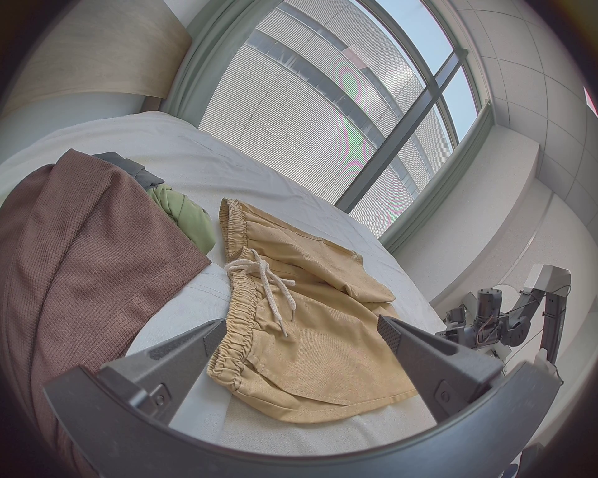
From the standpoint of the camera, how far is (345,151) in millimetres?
1236

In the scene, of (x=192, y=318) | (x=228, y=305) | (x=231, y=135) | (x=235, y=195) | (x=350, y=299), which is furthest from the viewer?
(x=231, y=135)

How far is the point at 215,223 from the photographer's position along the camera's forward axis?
0.270 meters

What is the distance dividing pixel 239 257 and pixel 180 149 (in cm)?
45.0

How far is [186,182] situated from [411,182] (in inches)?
78.16

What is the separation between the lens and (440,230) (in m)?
1.584

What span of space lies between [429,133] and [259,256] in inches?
80.37

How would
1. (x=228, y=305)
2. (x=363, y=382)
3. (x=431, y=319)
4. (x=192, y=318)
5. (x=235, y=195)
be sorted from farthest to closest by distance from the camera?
1. (x=431, y=319)
2. (x=235, y=195)
3. (x=363, y=382)
4. (x=228, y=305)
5. (x=192, y=318)

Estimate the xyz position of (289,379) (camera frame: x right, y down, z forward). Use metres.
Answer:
(-0.010, 0.154, 0.142)

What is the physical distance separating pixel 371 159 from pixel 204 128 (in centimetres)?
139.2

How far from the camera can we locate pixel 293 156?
1152mm

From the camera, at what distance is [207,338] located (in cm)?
6.6

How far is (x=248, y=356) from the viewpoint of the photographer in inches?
4.70

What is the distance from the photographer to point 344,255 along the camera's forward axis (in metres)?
0.495

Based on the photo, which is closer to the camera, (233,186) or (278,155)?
(233,186)

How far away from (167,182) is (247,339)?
0.319 m

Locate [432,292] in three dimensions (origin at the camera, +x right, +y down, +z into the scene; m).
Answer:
(1.528, 0.608, 1.459)

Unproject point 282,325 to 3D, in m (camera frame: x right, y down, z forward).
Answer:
(-0.019, 0.098, 0.170)

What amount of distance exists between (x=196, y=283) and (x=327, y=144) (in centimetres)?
133.3

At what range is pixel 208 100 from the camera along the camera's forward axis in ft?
2.230

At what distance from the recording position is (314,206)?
2.754ft

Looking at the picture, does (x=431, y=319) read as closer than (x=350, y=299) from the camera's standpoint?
No
